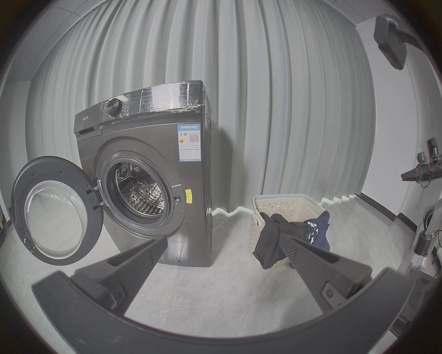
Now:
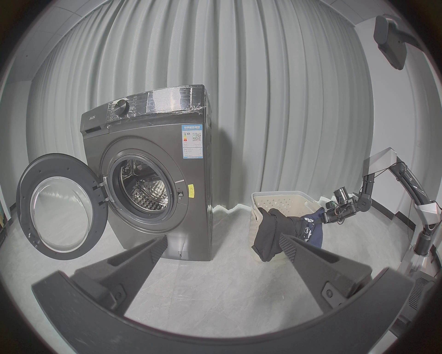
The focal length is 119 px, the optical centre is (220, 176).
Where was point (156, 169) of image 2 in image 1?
[151, 173]
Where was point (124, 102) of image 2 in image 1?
[117, 101]
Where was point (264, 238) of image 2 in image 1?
[266, 245]
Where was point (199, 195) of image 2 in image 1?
[198, 199]
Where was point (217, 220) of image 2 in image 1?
[217, 223]
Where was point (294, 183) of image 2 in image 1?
[296, 185]
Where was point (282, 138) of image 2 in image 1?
[284, 139]
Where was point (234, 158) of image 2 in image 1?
[234, 159]
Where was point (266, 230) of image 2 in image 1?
[269, 237]
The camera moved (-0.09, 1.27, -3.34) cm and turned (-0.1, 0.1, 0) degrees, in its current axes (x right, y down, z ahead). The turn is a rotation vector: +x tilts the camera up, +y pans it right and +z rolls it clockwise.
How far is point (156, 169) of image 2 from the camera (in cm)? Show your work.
Match in image 1: (151, 173)
Lens distortion: too large to triangulate
Estimated depth ≈ 40.2 cm
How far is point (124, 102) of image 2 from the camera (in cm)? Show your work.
Match in image 1: (117, 101)
Lens distortion: too large to triangulate
Estimated depth ≈ 30.0 cm
